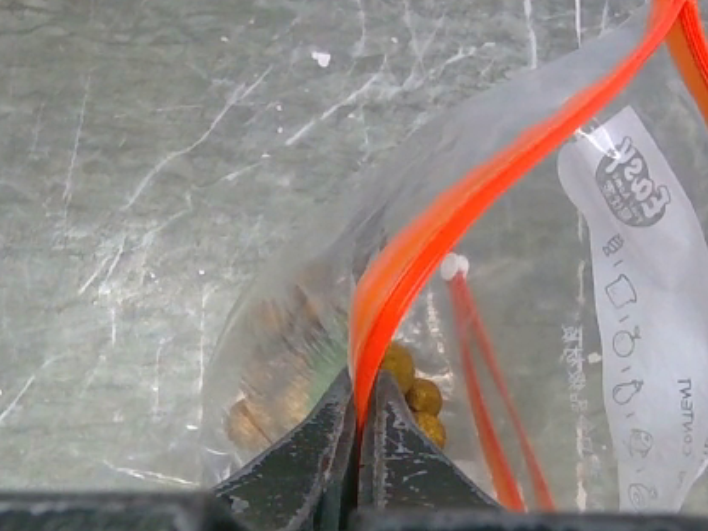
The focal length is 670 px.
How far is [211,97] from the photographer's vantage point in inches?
16.75

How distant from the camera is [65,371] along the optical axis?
35.4cm

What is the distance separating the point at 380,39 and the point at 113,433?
0.300m

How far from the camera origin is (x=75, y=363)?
356mm

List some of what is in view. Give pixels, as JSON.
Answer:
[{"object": "bag", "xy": [639, 234]}]

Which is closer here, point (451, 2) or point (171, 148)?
point (171, 148)

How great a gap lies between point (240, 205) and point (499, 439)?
0.203 meters

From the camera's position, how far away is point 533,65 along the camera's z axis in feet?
1.537

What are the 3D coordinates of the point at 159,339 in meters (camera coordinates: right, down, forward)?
(-0.105, 0.041, 0.366)

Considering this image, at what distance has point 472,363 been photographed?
382 mm

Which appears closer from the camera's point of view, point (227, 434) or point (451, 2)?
point (227, 434)

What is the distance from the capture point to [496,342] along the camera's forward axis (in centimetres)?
38.9

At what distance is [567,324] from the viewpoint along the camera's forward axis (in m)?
0.399

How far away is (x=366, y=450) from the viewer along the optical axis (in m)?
0.100

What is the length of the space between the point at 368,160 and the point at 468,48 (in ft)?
0.387

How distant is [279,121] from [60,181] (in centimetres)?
13.2

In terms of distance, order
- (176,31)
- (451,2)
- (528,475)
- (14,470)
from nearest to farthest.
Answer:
(14,470) → (528,475) → (176,31) → (451,2)

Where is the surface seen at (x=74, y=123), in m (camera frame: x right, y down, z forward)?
(-0.164, -0.083, 0.407)
